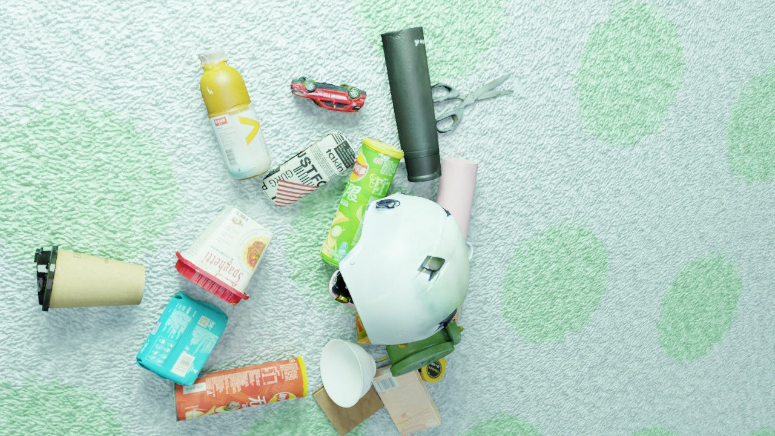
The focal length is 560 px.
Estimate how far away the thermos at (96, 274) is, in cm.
80.7
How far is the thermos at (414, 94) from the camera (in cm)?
92.1
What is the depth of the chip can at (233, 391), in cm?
93.7
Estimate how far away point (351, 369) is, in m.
0.963
